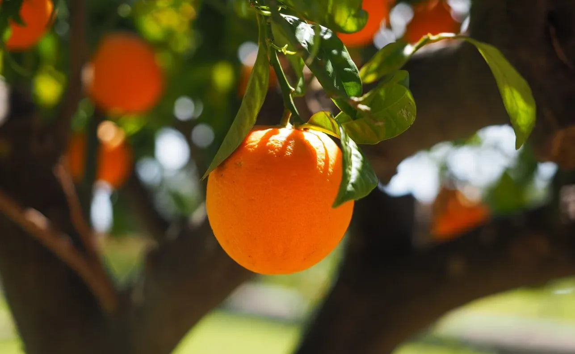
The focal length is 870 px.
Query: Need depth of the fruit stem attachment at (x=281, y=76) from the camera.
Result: 435 mm
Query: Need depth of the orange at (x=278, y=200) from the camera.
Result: 423 mm
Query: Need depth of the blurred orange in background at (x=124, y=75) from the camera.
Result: 882 mm
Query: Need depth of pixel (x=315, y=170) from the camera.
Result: 424 mm
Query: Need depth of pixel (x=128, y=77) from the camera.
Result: 881 mm
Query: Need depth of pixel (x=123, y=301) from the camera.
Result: 911 mm
